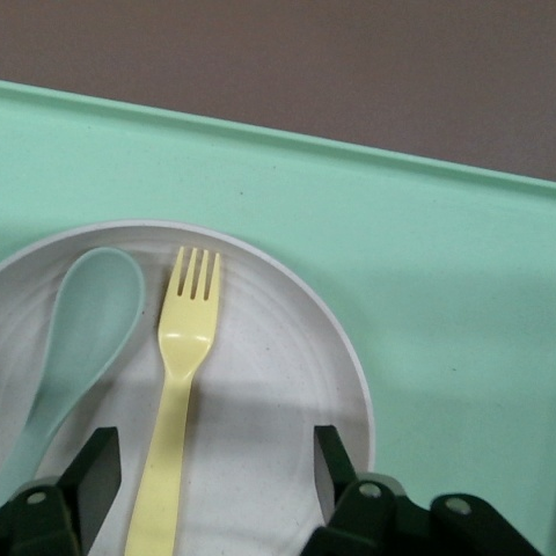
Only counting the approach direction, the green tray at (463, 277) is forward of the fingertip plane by 2.4 inches.
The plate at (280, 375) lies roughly 2.3 inches from the fingertips.
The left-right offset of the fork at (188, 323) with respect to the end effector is 0.6 inches to the left.
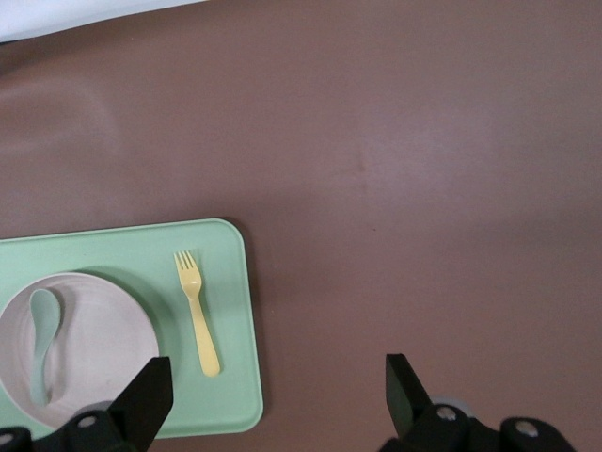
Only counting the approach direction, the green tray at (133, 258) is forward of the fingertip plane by 10.8 inches.
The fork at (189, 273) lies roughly 11.8 inches from the fingertips.
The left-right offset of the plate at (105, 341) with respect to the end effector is 9.1 inches to the left.
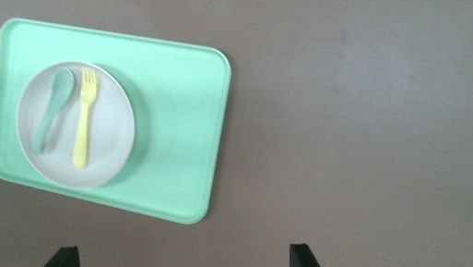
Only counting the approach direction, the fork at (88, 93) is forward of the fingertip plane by 16.0 inches.
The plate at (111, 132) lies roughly 16.7 inches from the fingertips.
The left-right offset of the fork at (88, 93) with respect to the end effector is 6.8 inches to the left.
